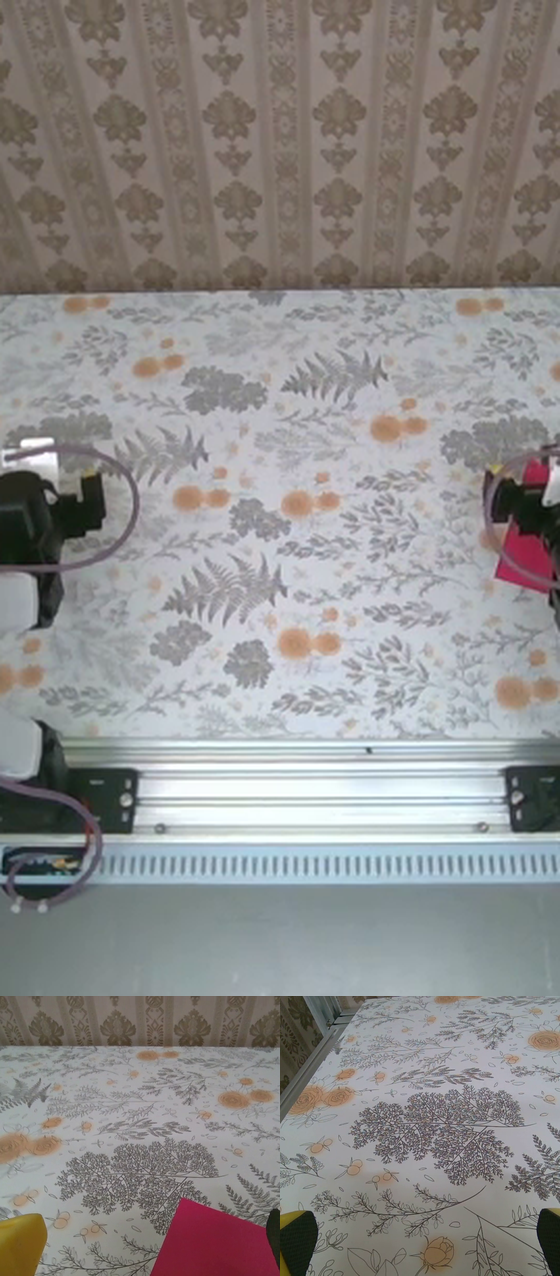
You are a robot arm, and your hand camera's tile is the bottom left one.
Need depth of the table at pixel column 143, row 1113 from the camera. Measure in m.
0.292 meters.

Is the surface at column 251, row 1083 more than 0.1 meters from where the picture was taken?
Yes.

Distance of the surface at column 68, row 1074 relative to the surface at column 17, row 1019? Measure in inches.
7.0 inches.

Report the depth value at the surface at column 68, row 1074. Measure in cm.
37.3 centimeters.

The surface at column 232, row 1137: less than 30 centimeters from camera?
Yes.

